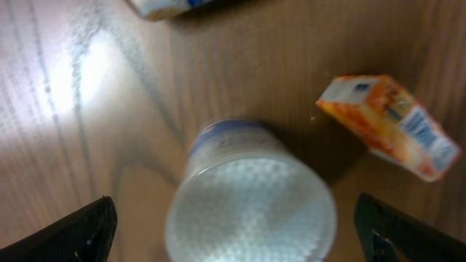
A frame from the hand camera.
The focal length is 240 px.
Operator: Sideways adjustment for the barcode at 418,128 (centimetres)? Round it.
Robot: right 11
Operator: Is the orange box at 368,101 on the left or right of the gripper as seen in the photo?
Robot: right
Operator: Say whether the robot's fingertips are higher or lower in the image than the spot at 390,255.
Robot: higher
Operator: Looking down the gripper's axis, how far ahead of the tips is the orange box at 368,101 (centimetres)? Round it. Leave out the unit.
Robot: 5
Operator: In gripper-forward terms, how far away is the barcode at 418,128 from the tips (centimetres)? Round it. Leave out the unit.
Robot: 5
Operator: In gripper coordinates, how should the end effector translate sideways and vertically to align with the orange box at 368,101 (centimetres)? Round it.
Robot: right 7 / up 3
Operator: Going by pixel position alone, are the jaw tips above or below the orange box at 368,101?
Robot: below
